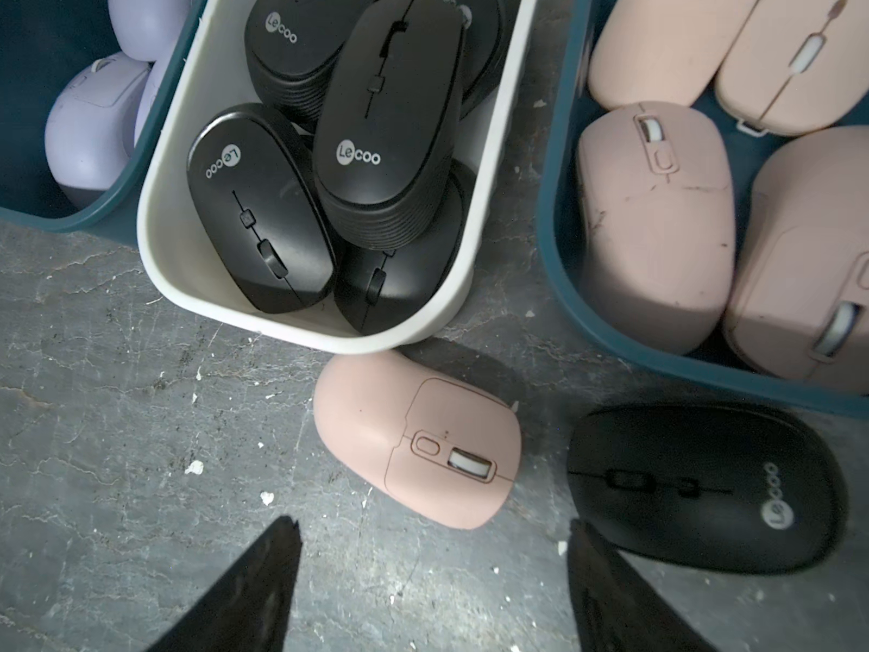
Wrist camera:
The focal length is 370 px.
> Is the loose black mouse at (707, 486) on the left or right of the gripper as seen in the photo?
For the loose black mouse at (707, 486), it's right.
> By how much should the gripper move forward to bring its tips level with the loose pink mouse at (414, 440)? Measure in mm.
57 millimetres.
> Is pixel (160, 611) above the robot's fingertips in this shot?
No.
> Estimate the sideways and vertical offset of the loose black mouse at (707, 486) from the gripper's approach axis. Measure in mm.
It's 100 millimetres to the right and 22 millimetres down in the gripper's frame.
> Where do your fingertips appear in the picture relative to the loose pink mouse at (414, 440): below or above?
The fingertips appear below the loose pink mouse at (414, 440) in the picture.
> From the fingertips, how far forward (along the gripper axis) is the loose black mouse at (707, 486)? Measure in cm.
3.5 centimetres ahead.
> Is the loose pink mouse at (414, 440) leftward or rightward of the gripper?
Left!
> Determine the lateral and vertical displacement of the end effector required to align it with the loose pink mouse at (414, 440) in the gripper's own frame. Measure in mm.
To line the gripper up with the loose pink mouse at (414, 440) in its own frame, it should move 10 millimetres to the left and 23 millimetres down.
